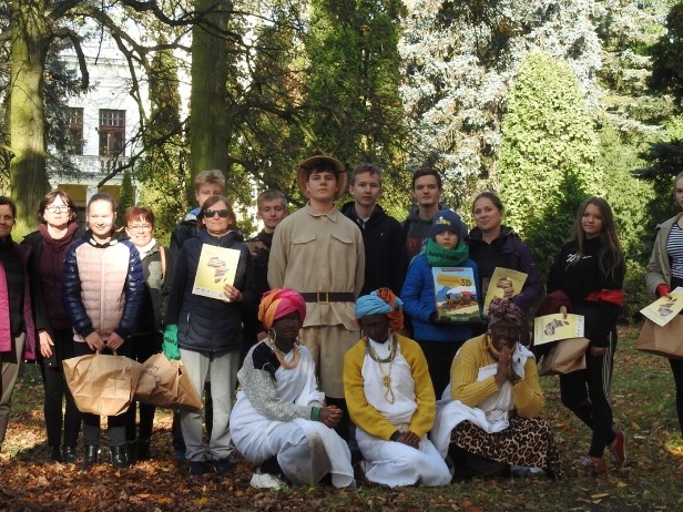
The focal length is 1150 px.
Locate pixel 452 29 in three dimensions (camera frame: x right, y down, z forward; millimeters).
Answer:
(1788, -3638, 18350)

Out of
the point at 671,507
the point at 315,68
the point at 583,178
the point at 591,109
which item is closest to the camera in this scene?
the point at 671,507

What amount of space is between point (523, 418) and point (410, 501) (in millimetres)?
1393

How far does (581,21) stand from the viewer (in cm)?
4252

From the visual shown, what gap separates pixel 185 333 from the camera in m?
8.54

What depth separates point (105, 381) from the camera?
8.19 meters

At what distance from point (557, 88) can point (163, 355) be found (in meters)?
28.7

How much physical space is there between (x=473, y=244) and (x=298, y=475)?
2407mm

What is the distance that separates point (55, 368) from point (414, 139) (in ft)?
33.8

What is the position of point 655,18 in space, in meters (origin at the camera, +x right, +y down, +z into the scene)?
(12.07, -9.13, 43.77)

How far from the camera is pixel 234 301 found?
8.49 metres

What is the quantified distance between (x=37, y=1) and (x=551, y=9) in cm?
3148

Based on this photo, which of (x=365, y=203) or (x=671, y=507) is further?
(x=365, y=203)

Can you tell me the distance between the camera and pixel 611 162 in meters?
36.0

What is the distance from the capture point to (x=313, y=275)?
327 inches

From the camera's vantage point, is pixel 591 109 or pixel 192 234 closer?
pixel 192 234

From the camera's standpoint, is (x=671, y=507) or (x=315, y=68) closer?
(x=671, y=507)

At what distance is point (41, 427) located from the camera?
11.4 meters

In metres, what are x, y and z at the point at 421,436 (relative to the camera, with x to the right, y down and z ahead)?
(0.56, 1.25, 8.03)

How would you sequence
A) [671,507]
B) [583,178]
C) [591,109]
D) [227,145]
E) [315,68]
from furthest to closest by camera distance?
[591,109], [583,178], [315,68], [227,145], [671,507]

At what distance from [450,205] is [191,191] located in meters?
28.0

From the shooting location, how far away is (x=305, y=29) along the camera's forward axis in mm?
17535

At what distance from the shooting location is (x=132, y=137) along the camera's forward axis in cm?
1846
